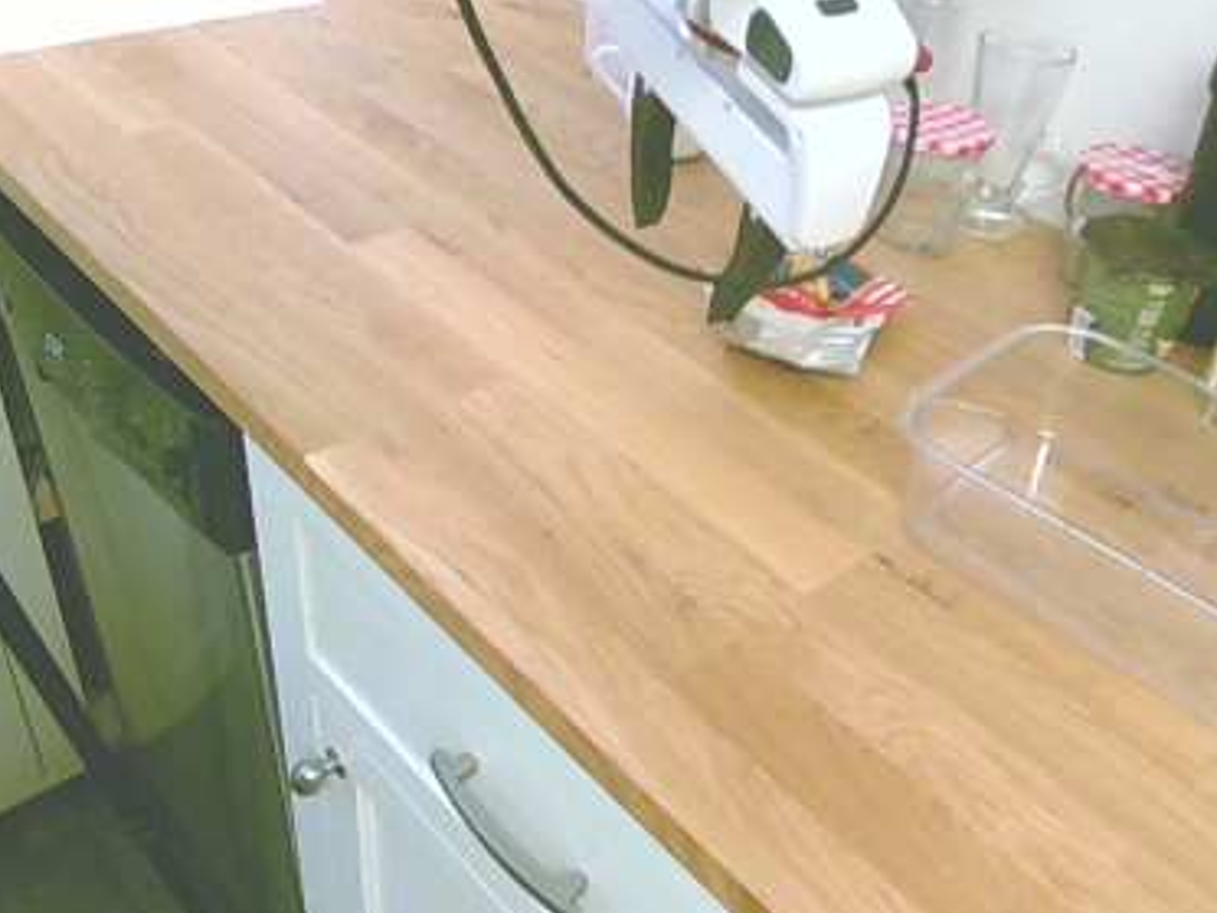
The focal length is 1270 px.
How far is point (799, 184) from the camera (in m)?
0.57
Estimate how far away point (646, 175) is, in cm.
71.1
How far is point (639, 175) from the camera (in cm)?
71.6
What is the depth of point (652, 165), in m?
0.71
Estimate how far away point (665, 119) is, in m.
0.69
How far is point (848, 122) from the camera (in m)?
0.56
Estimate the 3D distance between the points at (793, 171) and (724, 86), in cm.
6.4
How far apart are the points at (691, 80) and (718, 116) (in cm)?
2.6
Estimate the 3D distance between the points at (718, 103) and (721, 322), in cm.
12.7
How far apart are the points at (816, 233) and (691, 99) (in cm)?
10.5
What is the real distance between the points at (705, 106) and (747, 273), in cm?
8.8
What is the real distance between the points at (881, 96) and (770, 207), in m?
0.07
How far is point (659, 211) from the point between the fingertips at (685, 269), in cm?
4.1
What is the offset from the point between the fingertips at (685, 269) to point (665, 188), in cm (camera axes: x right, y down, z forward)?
-1.1, -4.7, 0.1
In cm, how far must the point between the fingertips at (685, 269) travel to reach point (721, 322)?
4.9
